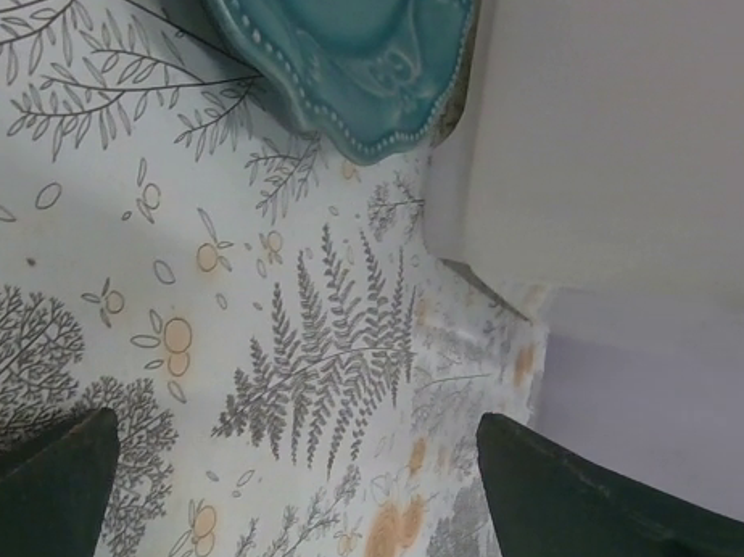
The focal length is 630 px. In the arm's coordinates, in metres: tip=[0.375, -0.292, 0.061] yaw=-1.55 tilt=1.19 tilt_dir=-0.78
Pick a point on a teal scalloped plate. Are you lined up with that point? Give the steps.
Teal scalloped plate: pixel (358, 39)
Spot straight below the gripper: (161, 405)
Offset right in the picture ≈ 0.086 m
Offset up in the picture ≈ 0.112 m
Picture right, in the arm's axes = (cos(yaw), sin(yaw)) = (cos(-1.55), sin(-1.55)) = (0.021, -1.000)
Picture up, in the arm's axes = (-sin(yaw), cos(yaw)) = (1.000, 0.021)
Move = offset right · picture right + offset up · picture up = 0.086 · (0.021, -1.000) + 0.112 · (1.000, 0.021) = (0.114, -0.084) m
New position = tip + move = (0.375, -0.292) + (0.114, -0.084) = (0.489, -0.376) m
Length of the move = √(0.114² + (-0.084)²) = 0.142 m
Lined up (within 0.02 m)? 0.142 ≥ 0.02, so no
